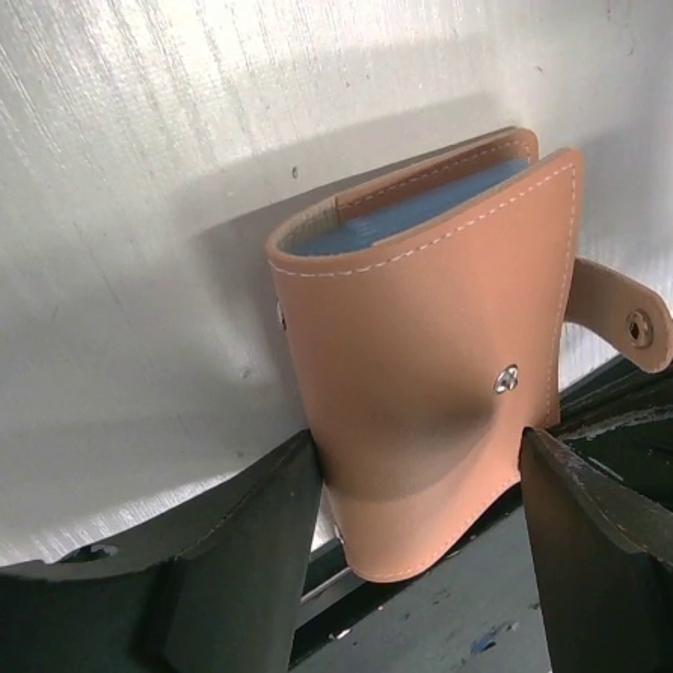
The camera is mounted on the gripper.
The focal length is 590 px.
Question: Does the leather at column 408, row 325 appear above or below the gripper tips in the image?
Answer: above

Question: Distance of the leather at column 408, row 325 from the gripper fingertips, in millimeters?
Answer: 43

